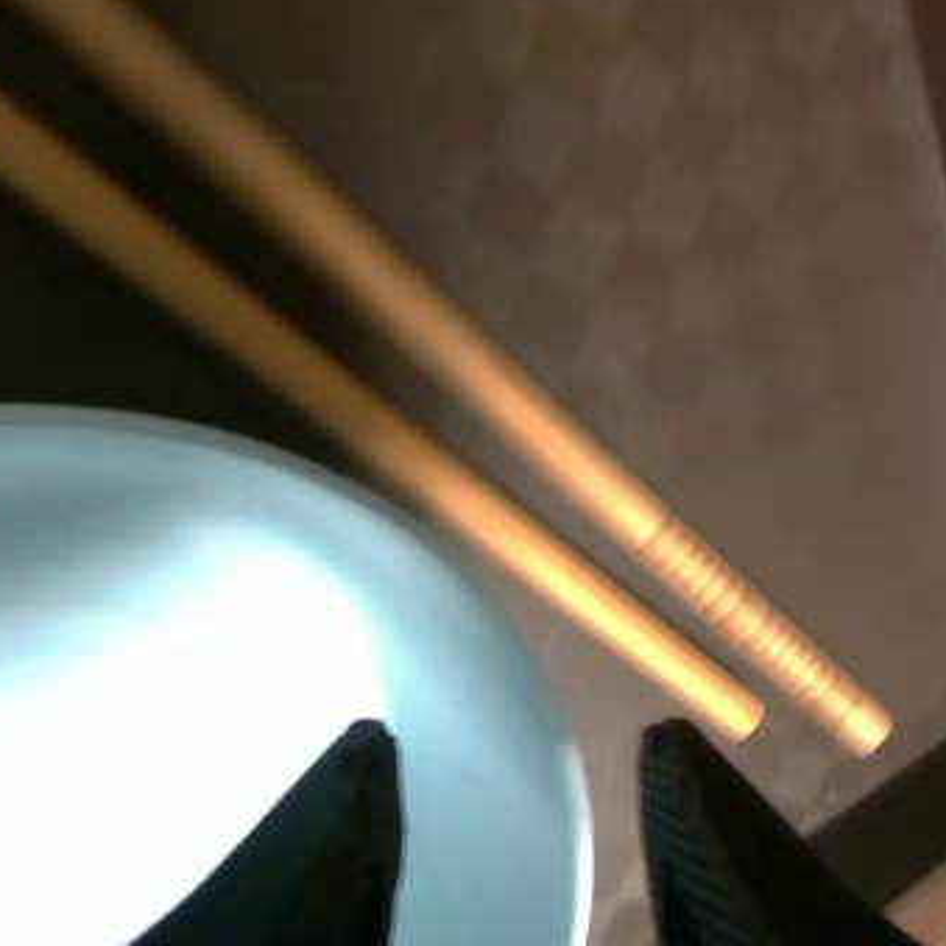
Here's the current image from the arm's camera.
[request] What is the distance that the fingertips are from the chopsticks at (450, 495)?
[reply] 54mm
